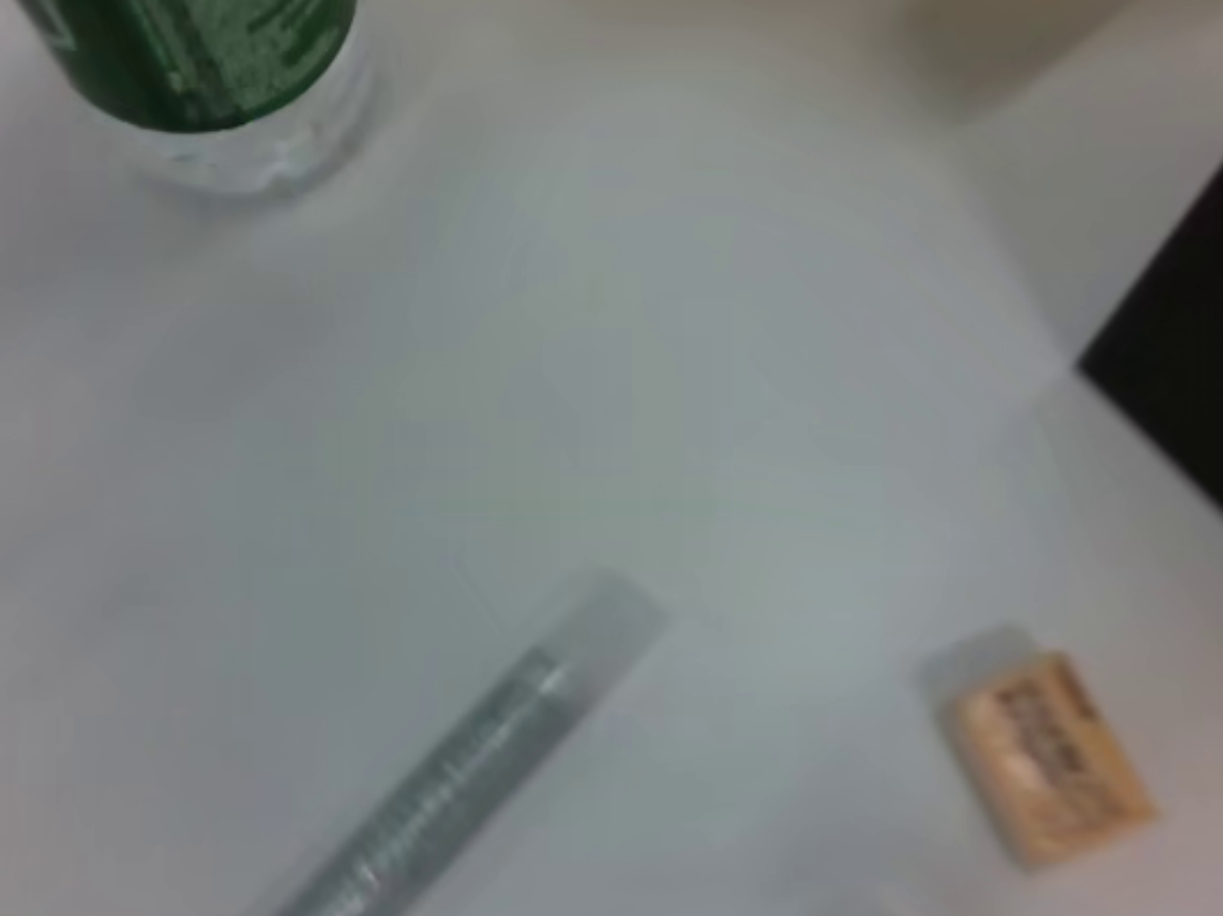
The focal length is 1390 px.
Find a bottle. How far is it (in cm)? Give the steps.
Pixel: (224, 81)
Endpoints: (72, 85), (370, 85)
Apparent span = 370 - 72 = 298 px
True span ≈ 5.6 cm
Depth = focal length * true span / apparent span = 1390 * 5.6 / 298 = 26.1 cm
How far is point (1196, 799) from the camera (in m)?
0.24
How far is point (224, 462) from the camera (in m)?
0.27
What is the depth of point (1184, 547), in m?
0.26
